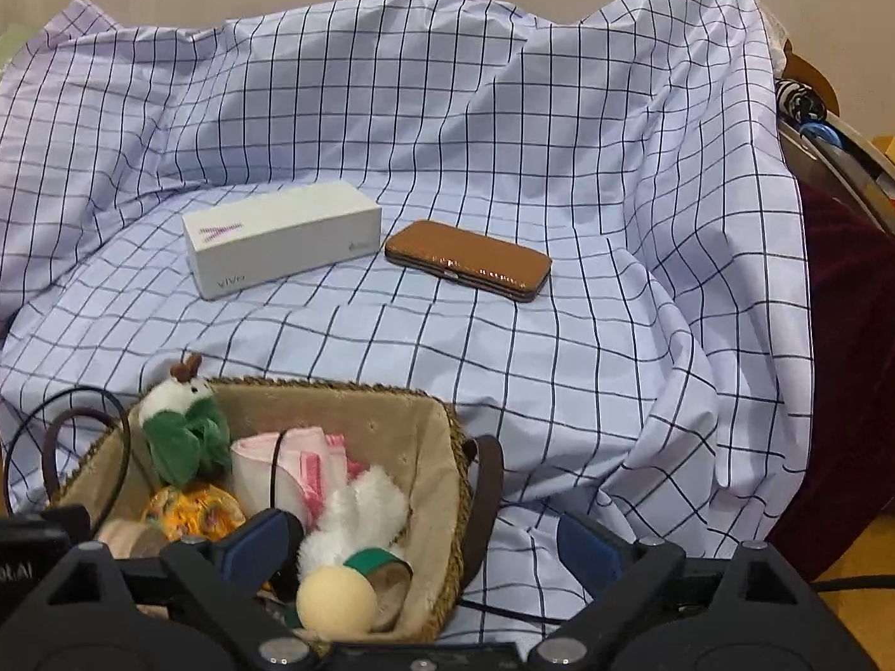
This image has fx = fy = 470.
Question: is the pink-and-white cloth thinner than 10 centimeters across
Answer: Yes

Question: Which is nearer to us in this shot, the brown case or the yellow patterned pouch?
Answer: The yellow patterned pouch

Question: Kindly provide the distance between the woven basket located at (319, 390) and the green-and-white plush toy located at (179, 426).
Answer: 9.7 centimeters

